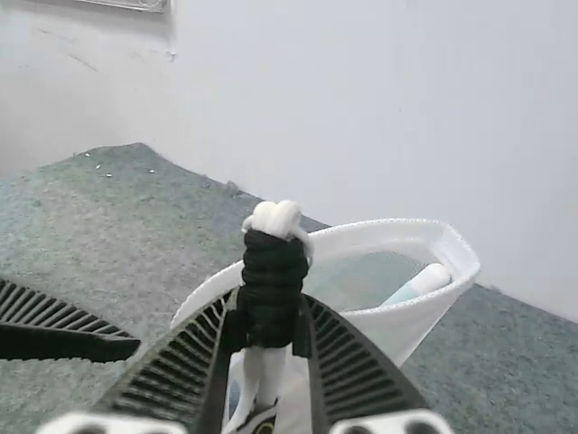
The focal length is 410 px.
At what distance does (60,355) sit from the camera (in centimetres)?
16.1

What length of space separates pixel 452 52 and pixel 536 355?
31.2 centimetres

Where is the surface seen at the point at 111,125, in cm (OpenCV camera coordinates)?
(-35.9, -17.9, 79.4)

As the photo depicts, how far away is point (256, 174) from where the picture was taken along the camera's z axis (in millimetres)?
600

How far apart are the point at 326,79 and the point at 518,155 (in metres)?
0.25

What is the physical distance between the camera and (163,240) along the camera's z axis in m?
0.47

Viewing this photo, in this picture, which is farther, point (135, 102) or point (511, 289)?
point (135, 102)

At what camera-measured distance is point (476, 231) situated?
0.46 metres

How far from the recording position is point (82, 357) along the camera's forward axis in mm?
166

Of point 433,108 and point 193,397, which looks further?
point 433,108

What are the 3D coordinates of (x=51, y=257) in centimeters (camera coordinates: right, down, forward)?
(-25.8, 4.2, 43.2)

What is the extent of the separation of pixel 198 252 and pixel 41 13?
0.67m

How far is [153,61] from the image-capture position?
68.2cm

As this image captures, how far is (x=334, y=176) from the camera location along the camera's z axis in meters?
0.53

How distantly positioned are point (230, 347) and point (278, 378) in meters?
0.02

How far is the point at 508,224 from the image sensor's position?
438 millimetres

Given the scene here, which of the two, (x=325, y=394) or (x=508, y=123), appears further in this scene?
(x=508, y=123)

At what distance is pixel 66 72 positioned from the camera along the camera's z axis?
0.82 m

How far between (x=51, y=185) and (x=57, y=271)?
0.19m

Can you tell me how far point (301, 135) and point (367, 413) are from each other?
0.50m

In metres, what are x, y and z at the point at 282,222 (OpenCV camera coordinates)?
(-0.004, 0.002, 0.122)

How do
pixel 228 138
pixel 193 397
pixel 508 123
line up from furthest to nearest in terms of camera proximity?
pixel 228 138, pixel 508 123, pixel 193 397

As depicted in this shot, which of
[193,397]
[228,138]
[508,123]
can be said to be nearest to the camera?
[193,397]
